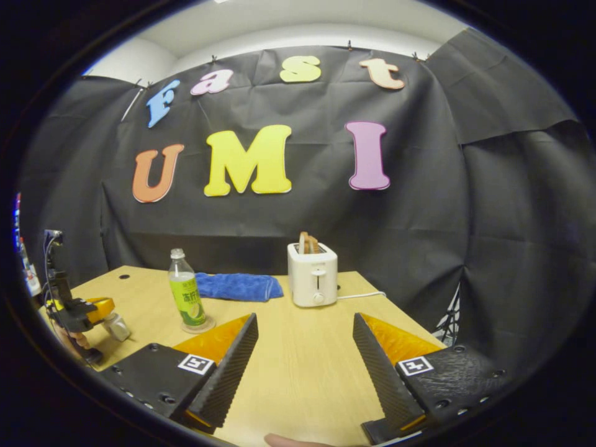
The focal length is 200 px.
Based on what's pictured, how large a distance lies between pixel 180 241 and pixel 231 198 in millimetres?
348

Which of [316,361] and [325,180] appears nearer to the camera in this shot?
[316,361]

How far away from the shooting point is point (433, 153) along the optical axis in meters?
0.721

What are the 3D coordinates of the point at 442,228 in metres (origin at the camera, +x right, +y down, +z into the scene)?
(0.643, 0.006, 0.751)

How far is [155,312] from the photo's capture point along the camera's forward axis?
0.429 m

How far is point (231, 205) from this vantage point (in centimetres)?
83.0

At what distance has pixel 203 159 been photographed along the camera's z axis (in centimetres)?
82.4

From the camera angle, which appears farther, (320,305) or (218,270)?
(218,270)

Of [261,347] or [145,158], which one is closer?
[261,347]

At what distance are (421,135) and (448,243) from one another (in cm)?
56.9

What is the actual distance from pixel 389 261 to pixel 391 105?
31.58 inches

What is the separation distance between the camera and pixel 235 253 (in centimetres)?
84.4

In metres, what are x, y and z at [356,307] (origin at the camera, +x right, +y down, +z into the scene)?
(0.171, 0.277, 0.536)

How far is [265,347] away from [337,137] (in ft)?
2.792

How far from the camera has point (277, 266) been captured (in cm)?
83.8

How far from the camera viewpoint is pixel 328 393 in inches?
8.22

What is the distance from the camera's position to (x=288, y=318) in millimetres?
490
